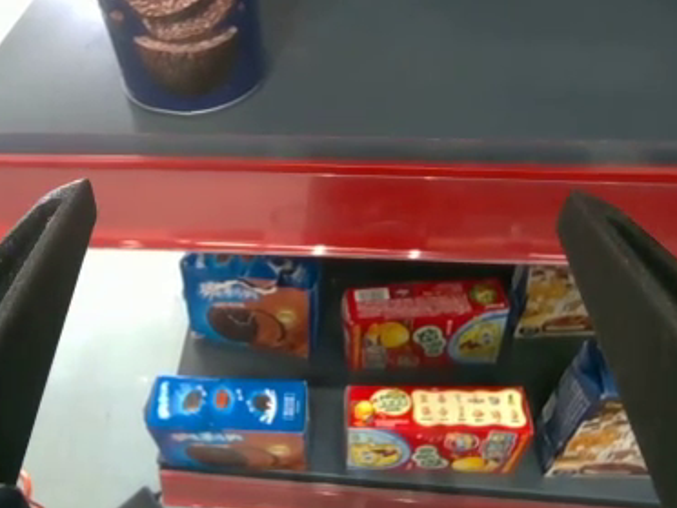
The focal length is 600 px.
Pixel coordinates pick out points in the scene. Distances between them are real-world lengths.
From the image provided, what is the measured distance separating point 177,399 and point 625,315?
1.464 ft

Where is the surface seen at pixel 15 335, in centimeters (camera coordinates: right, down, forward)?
(-5.0, 1.3, 8.7)

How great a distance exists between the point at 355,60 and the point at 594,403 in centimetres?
32.2

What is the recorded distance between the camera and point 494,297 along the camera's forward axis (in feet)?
1.841

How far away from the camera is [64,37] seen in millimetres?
282

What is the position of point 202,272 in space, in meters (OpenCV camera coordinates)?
(-0.133, 0.018, 0.572)

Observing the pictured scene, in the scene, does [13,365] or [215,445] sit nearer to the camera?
[13,365]

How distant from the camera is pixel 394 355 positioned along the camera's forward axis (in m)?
0.588

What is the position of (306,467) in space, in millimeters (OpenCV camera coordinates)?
(-29, 190, 535)

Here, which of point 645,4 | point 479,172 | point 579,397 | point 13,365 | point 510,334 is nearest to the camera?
point 13,365

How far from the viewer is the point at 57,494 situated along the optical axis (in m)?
1.021

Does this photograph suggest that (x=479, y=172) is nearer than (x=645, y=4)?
Yes

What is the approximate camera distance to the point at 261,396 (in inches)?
19.53

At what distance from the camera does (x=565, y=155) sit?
23.2 cm

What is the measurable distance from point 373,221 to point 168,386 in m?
0.334

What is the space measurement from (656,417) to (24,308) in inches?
3.99

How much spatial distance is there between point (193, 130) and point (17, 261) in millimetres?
149

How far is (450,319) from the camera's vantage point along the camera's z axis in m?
0.558

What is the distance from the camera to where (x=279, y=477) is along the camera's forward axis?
53.4 cm

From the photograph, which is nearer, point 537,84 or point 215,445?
point 537,84

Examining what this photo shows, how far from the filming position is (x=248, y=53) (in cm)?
24.1

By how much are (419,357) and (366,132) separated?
39.3 centimetres

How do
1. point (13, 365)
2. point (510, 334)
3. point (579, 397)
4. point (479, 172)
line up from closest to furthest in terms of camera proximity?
point (13, 365) → point (479, 172) → point (579, 397) → point (510, 334)
